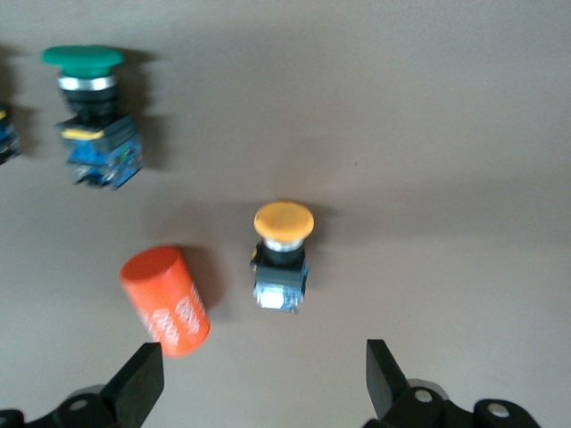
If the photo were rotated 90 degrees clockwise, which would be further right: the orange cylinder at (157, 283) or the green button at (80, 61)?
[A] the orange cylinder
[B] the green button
B
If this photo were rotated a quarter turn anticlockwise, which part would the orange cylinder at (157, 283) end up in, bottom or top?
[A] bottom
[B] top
A
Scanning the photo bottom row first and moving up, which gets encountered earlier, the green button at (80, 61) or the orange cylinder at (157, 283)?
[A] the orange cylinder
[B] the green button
A
